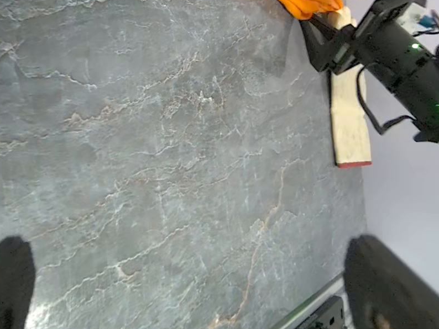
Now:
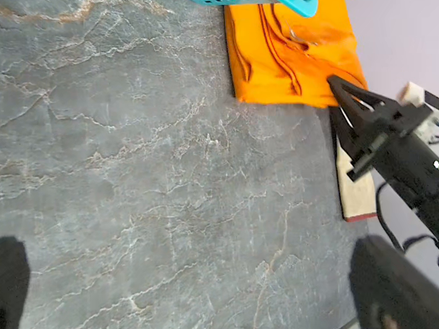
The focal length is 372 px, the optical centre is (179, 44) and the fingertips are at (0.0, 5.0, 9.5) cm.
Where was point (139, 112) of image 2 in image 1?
[123, 68]
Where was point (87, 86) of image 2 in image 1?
[62, 40]
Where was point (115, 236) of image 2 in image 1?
[99, 202]
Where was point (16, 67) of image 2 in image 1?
out of view
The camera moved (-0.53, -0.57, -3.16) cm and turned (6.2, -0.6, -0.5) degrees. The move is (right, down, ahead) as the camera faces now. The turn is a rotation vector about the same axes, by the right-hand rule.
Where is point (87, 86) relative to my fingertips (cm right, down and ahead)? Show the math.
Same point in image 1: (62, 40)
Lens distortion: small
Without the rotation = (62, 40) rotated by (-6.2, 0.6, 0.5) degrees = (66, 79)
Shift in x = 66 - 87 = -21 px
Pixels from centre = 66 - 179 = -113 px
Depth = (focal length * move right - pixels from centre * move ahead) / shift = (372 * (-0.53) - (-113) * (-3.16)) / (-21) = (-197.16 - 357.08) / (-21) = -554.24 / (-21) = 26.4 cm
Right of the camera: about -6.5 cm
Down from the camera: about 2.8 cm
Offset = (right, down, depth) - fingertips = (-6.5, 2.8, 26.4) - (0.0, 5.0, 9.5) = (-6.5, -2.2, 16.9) cm
Is that point where the fingertips would close? no
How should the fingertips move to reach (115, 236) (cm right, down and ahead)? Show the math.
Same point in image 1: (99, 202)
Lens distortion: small
Without the rotation = (99, 202) rotated by (-6.2, 0.6, 0.5) degrees = (97, 251)
Shift in x = 97 - 115 = -18 px
Pixels from centre = 97 - 179 = -82 px
Depth = (focal length * move right - pixels from centre * move ahead) / shift = (372 * (-0.53) - (-82) * (-3.16)) / (-18) = (-197.16 - 259.12) / (-18) = -456.28 / (-18) = 25.3 cm
Right of the camera: about -4.4 cm
Down from the camera: about 12.2 cm
Offset = (right, down, depth) - fingertips = (-4.4, 12.2, 25.3) - (0.0, 5.0, 9.5) = (-4.4, 7.2, 15.8) cm
Is that point where the fingertips would close? no
